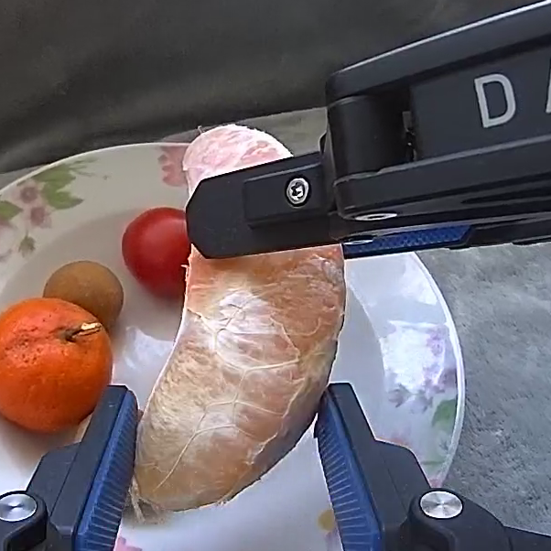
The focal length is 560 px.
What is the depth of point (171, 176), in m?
0.224
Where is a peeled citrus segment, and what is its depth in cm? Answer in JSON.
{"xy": [240, 370], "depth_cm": 11.9}
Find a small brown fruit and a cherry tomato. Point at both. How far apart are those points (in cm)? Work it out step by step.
Small brown fruit: pixel (81, 294), depth: about 17.9 cm
Cherry tomato: pixel (159, 251), depth: about 19.4 cm
Gap across the image: about 2.8 cm
Depth gap = 19.4 - 17.9 = 1.5 cm
Total distance = sqrt(gap across the image^2 + depth gap^2) = sqrt(2.8^2 + 1.5^2) = 3.2 cm
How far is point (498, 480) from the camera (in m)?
0.170
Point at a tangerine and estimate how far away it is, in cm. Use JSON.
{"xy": [45, 365], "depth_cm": 14.6}
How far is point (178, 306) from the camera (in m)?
0.205
